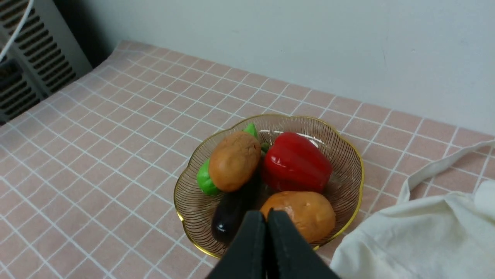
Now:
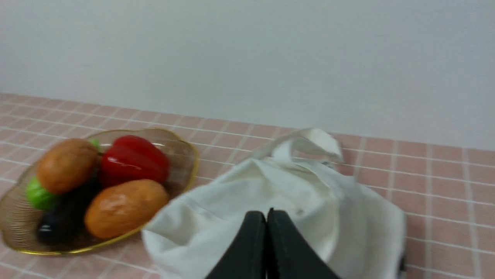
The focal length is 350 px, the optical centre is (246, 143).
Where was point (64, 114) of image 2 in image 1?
[216, 79]
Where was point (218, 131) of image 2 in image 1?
[379, 123]
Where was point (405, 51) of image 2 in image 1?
out of view
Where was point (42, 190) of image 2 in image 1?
[212, 182]
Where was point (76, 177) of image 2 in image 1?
[244, 177]
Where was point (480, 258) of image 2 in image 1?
out of view
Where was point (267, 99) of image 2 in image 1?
[448, 92]
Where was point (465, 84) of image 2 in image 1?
out of view
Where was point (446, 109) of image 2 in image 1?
out of view
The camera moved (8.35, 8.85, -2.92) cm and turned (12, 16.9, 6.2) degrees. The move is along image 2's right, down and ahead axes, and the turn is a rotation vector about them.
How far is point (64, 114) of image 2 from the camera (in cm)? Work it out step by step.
In image 1: (216, 79)
Lens distortion: small
With the camera's turn undone = (216, 79) rotated by (-12, -16.9, -6.2) degrees = (104, 161)
Disparity in y = 161 − 114 = 47 px
Pixels from centre = 161 − 143 = 18 px
Depth = (focal length × move down − pixels from centre × move ahead) ÷ disparity = (350 × 8.85 − 18 × (-2.92)) ÷ 47 = (3097.5 − (-52.56)) ÷ 47 = 3150.06 ÷ 47 = 67.0 cm
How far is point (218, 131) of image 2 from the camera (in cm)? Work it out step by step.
In image 1: (379, 123)
Lens distortion: small
With the camera's turn undone = (379, 123) rotated by (-12, -16.9, -6.2) degrees = (271, 188)
Disparity in y = 188 − 131 = 57 px
Pixels from centre = 188 − 143 = 45 px
Depth = (focal length × move down − pixels from centre × move ahead) ÷ disparity = (350 × 8.85 − 45 × (-2.92)) ÷ 57 = (3097.5 − (-131.4)) ÷ 57 = 3228.9 ÷ 57 = 56.6 cm
